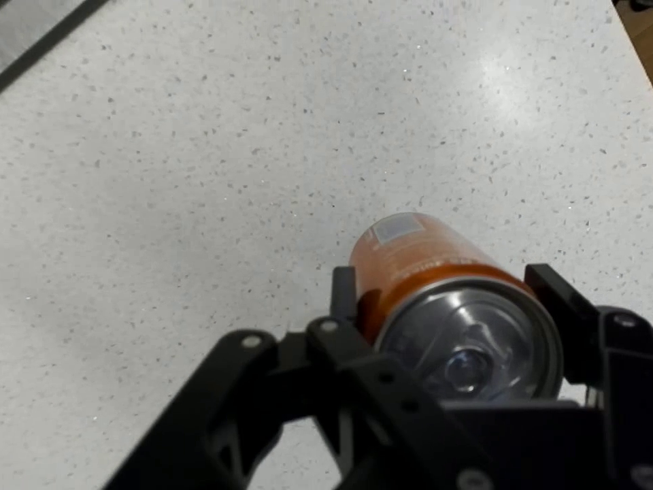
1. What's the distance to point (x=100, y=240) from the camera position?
Point (x=100, y=240) lies at roughly 0.312 meters from the camera.
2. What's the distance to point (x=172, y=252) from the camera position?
Point (x=172, y=252) lies at roughly 0.314 meters from the camera.
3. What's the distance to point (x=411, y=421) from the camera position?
Point (x=411, y=421) lies at roughly 0.083 meters from the camera.
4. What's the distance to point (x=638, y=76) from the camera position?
Point (x=638, y=76) lies at roughly 0.280 meters from the camera.
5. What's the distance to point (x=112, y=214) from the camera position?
Point (x=112, y=214) lies at roughly 0.307 meters from the camera.
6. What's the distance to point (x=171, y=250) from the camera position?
Point (x=171, y=250) lies at roughly 0.313 meters from the camera.
